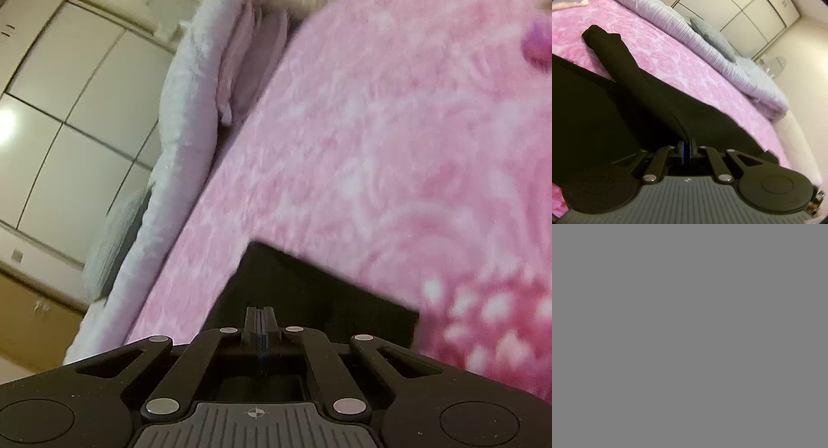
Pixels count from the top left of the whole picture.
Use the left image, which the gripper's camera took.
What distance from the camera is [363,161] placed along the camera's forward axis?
305 millimetres

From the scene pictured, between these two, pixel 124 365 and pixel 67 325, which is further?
pixel 67 325

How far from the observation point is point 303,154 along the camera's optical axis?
419 mm

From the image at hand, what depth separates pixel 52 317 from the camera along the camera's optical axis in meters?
2.02

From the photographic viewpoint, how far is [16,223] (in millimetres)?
1907

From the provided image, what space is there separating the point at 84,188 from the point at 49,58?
1.10 m

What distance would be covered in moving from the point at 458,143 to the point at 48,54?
8.847 feet

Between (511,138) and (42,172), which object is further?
(42,172)

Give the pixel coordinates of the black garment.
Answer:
(321, 288)

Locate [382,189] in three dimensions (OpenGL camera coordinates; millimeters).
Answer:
(93, 31, -267)

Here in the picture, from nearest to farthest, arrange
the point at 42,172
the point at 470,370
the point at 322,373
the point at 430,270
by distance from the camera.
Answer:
the point at 322,373 < the point at 470,370 < the point at 430,270 < the point at 42,172

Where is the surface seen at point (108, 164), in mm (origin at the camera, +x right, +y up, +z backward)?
(-1232, 459, -2094)

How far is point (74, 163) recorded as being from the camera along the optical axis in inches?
78.68

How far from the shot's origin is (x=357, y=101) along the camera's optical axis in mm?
362

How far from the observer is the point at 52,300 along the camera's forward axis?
6.698 ft

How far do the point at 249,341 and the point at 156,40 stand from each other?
2.43 m

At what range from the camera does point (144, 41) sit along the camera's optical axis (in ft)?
6.36

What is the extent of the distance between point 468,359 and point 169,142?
0.83 m
